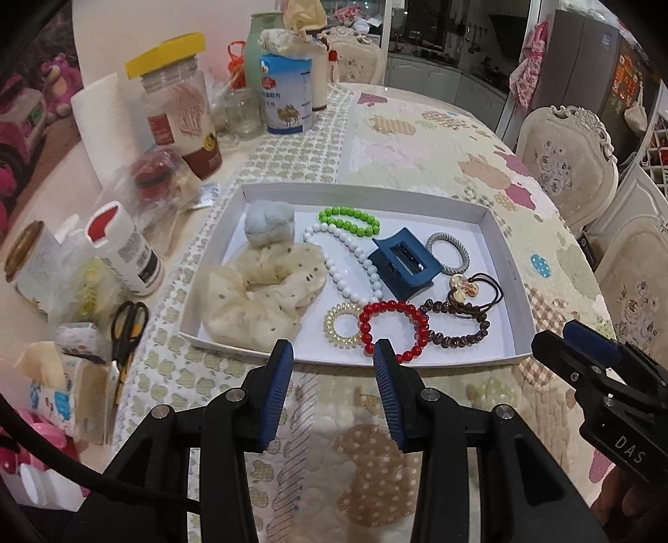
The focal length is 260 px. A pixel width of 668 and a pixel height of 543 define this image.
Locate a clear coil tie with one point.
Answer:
(340, 326)

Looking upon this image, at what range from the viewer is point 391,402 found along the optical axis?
0.086 metres

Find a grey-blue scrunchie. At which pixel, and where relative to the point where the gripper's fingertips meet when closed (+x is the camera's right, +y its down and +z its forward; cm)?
(269,224), offset (-5.8, -8.6, 9.3)

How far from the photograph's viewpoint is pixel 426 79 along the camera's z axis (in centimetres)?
223.1

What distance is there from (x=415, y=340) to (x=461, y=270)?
10.3 centimetres

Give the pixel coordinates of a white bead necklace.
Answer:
[347,267]

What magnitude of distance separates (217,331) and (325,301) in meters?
0.106

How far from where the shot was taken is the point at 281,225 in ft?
0.741

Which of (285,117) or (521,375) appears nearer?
(521,375)

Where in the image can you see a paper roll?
(107, 125)

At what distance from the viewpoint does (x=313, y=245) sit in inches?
10.27

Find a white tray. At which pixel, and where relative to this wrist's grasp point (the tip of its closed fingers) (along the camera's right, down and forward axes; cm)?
[507, 267], offset (20.7, -5.0, 12.5)

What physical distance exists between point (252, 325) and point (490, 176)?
489 millimetres

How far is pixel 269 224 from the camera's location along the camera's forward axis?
0.735 ft

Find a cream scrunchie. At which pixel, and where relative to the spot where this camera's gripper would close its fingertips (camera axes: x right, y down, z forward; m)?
(263,297), offset (-0.059, -0.021, 0.081)

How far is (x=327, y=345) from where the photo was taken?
0.222m

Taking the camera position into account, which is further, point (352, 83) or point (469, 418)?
point (352, 83)

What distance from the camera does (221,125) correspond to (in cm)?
43.2

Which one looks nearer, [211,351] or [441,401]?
[441,401]

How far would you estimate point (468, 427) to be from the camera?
6.5 centimetres

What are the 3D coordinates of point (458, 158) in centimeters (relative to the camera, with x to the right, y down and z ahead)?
(25.1, -24.7, 43.3)

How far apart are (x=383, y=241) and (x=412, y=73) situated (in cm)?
321.7

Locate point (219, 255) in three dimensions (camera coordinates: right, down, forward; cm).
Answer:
(-12.7, -2.8, 26.6)
